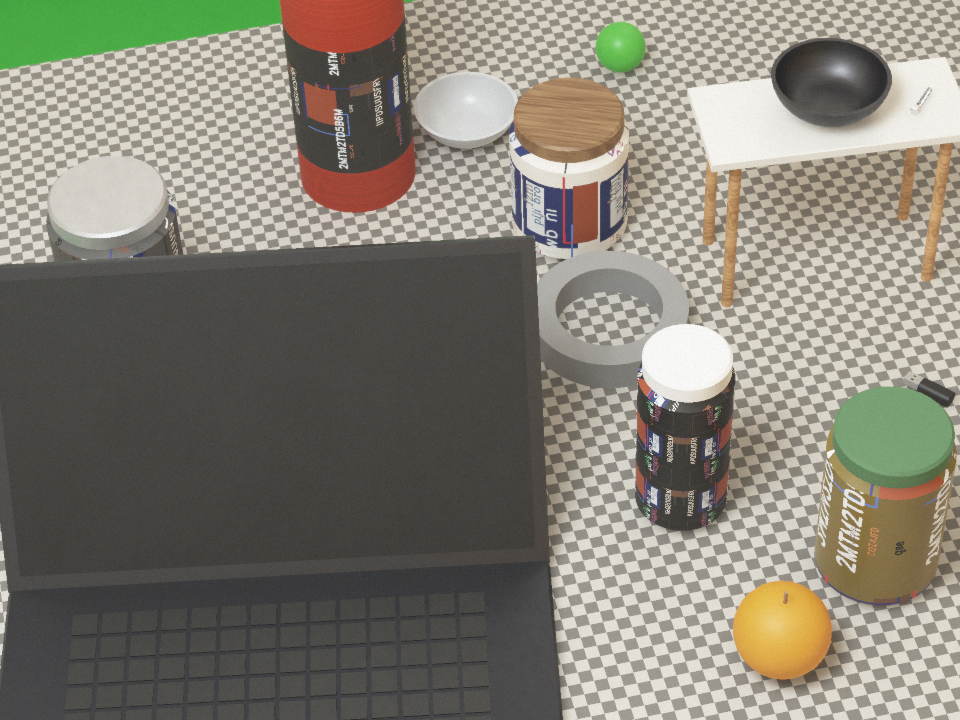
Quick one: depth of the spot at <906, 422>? 145 cm
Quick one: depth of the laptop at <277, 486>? 152 cm
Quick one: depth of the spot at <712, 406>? 147 cm
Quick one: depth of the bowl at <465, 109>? 185 cm
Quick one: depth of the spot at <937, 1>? 193 cm
